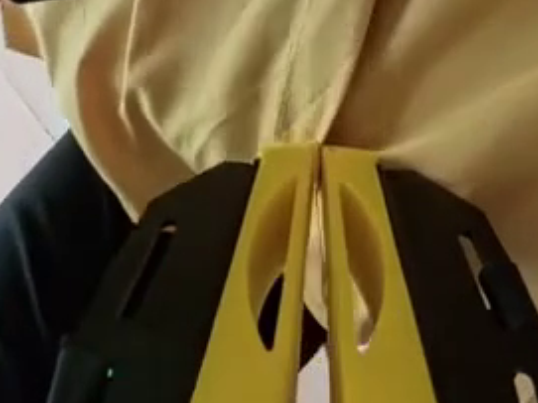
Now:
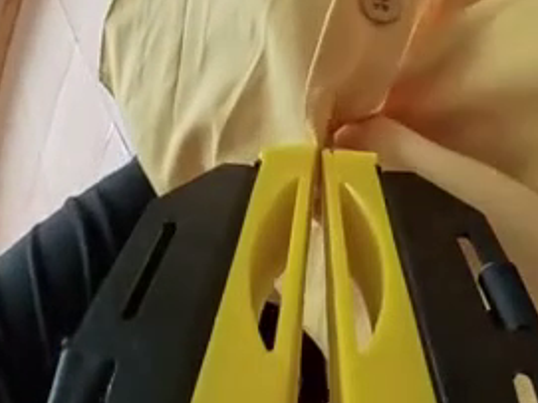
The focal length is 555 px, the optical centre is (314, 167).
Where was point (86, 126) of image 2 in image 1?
[18, 142]
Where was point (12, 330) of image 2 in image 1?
out of view
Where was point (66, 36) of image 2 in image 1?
out of view
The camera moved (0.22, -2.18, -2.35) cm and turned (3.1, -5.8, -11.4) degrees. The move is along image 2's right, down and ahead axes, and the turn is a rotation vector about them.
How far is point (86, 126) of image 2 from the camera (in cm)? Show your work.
Match in image 1: (18, 142)
Lens distortion: too large to triangulate
Depth by eye ≈ 187.5 cm
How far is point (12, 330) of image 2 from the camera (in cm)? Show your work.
Match in image 1: out of view, so can't triangulate
Depth by eye ≈ 28.9 cm
